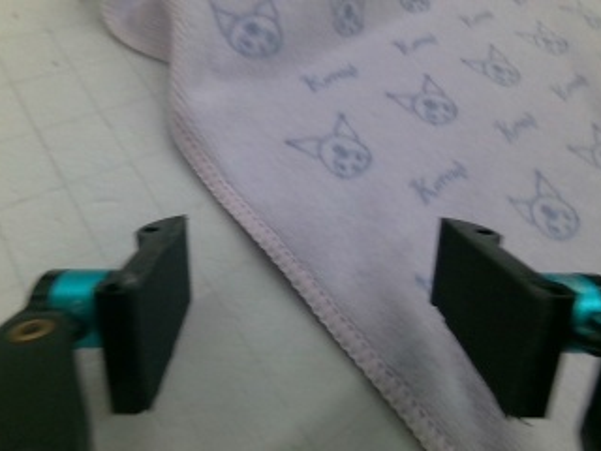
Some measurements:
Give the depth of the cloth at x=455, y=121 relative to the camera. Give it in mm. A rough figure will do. approximately 176mm
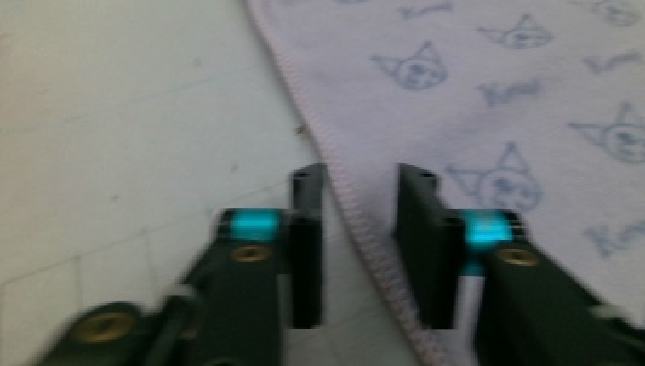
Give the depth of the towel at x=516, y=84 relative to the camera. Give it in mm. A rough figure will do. approximately 149mm
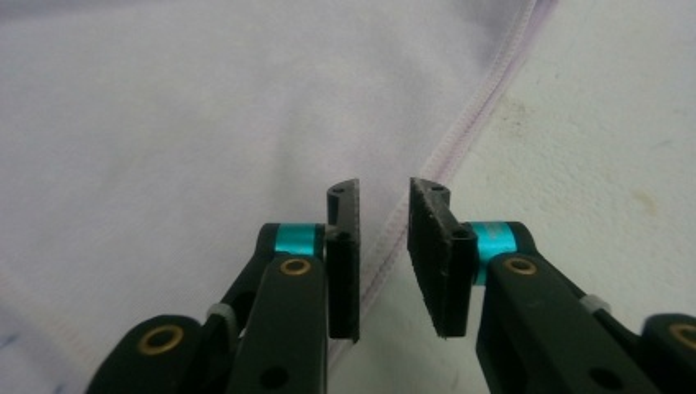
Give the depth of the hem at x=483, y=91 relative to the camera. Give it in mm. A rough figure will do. approximately 165mm
